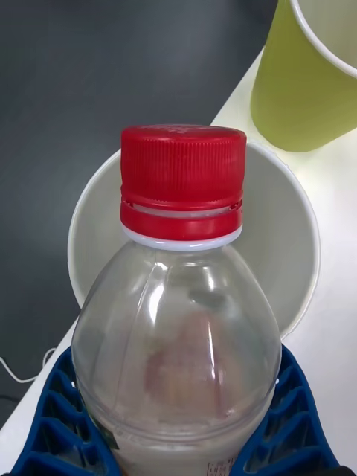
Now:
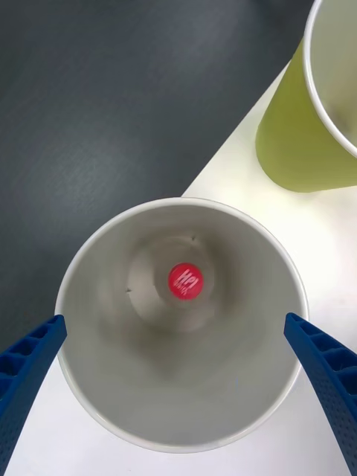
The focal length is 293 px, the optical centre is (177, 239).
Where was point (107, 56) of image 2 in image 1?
[100, 67]
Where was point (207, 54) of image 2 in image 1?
[195, 57]
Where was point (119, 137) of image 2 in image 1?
[117, 142]
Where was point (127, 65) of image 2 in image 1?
[120, 74]
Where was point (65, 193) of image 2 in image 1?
[69, 201]
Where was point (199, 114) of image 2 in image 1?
[193, 113]
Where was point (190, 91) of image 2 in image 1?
[182, 92]
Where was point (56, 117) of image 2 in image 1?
[55, 129]
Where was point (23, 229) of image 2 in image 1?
[29, 239]
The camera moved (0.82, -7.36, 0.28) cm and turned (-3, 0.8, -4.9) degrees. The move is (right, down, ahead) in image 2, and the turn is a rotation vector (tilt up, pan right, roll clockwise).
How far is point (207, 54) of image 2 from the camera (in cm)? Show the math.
Match in image 1: (195, 57)
Lens distortion: small
Corrected for the turn = (195, 57) rotated by (3, -0.8, 4.9) degrees = (208, 37)
Shift in y = 37 - 54 = -17 px
Pixels from centre = 37 - 239 = -202 px
Depth = (focal length × move down - pixels from centre × move ahead) / shift = (293 × (-7.36) - (-202) × 0.28) / (-17) = (-2156.48 - (-56.56)) / (-17) = -2099.92 / (-17) = 123.5 cm
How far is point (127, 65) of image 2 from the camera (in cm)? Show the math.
Match in image 1: (120, 74)
Lens distortion: small
Corrected for the turn = (120, 74) rotated by (3, -0.8, 4.9) degrees = (129, 48)
Shift in y = 48 - 65 = -17 px
Pixels from centre = 48 - 239 = -191 px
Depth = (focal length × move down - pixels from centre × move ahead) / shift = (293 × (-7.36) - (-191) × 0.28) / (-17) = (-2156.48 - (-53.48)) / (-17) = -2103 / (-17) = 123.7 cm
